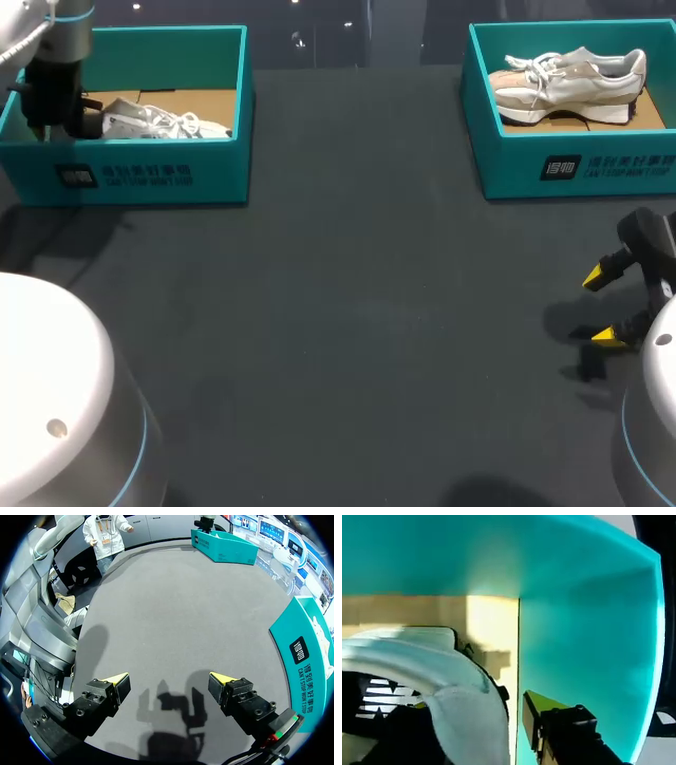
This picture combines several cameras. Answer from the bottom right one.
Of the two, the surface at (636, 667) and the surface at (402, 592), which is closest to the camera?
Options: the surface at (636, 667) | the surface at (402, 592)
the surface at (636, 667)
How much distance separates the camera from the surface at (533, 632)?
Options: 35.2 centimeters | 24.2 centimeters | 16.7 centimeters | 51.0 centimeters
16.7 centimeters
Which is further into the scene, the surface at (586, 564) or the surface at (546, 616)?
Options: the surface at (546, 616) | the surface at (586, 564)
the surface at (546, 616)
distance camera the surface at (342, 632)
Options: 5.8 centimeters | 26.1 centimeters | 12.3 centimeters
12.3 centimeters
